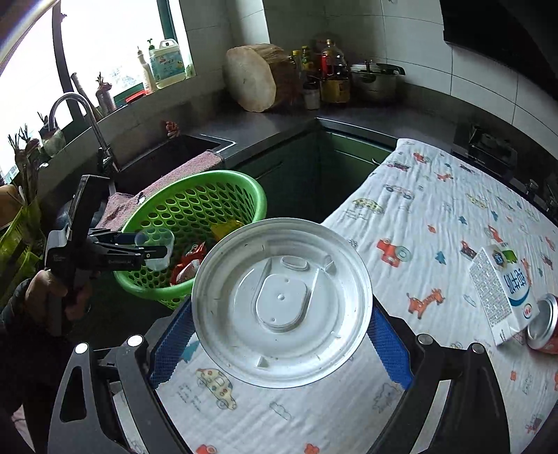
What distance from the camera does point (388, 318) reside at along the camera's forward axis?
0.279 feet

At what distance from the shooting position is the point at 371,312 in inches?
3.68

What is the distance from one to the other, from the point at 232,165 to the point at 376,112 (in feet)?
1.857

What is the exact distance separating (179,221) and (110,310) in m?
0.310

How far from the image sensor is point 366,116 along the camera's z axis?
0.610m

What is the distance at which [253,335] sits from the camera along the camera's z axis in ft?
0.339

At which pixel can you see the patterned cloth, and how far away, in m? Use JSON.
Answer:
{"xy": [436, 209], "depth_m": 0.259}

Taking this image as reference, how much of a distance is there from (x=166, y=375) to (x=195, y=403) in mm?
123

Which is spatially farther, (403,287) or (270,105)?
(270,105)

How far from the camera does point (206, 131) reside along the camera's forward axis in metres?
0.689

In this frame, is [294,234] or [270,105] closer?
[294,234]

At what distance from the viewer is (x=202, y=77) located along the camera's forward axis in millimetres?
722

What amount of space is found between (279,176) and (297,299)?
0.578 metres

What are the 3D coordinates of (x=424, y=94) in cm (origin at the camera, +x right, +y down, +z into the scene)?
(66.3, -64.5, 63.6)

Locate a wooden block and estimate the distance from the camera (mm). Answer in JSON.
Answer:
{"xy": [251, 80], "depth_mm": 646}

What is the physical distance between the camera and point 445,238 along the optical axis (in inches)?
8.71

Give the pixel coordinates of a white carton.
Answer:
(502, 290)

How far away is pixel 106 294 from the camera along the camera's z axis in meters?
0.382

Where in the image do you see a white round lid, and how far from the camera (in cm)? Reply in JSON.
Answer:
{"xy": [282, 300], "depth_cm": 11.1}

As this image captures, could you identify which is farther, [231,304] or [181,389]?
[181,389]

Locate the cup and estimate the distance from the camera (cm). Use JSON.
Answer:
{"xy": [158, 263], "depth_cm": 26.6}

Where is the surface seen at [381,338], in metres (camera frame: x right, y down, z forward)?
(0.049, 0.048, 0.085)

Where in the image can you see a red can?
(544, 328)
